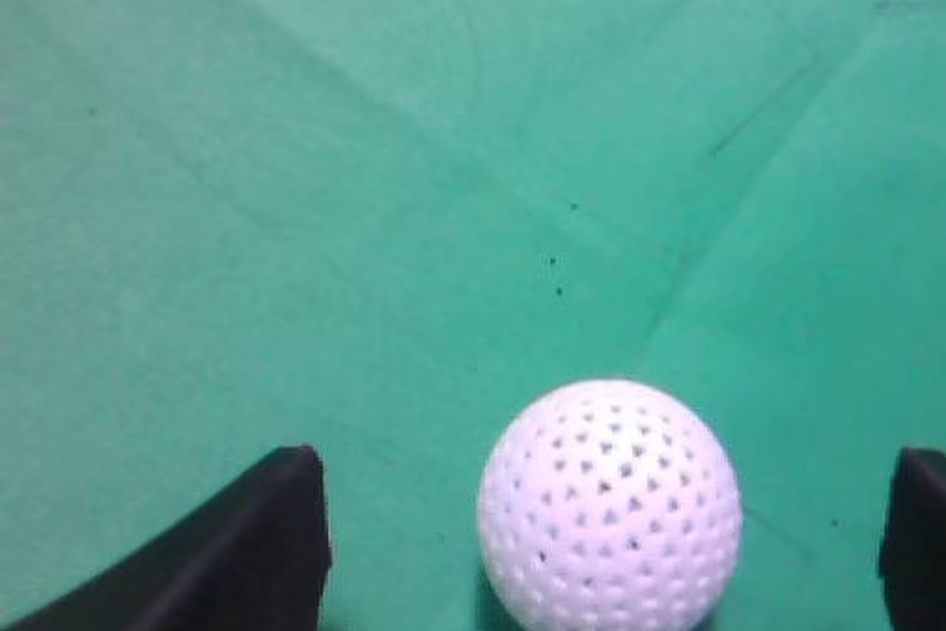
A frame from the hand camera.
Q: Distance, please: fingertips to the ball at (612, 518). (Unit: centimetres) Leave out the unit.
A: 0.3
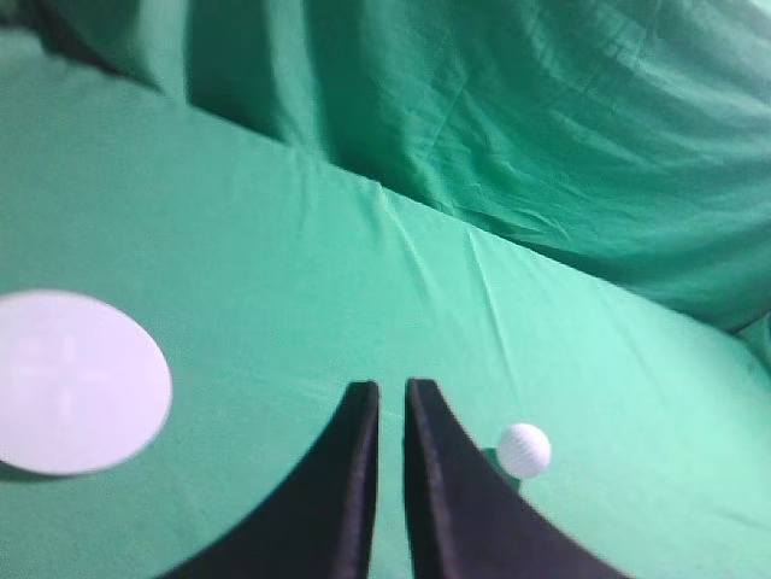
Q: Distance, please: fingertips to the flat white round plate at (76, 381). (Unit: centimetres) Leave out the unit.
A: 27.8
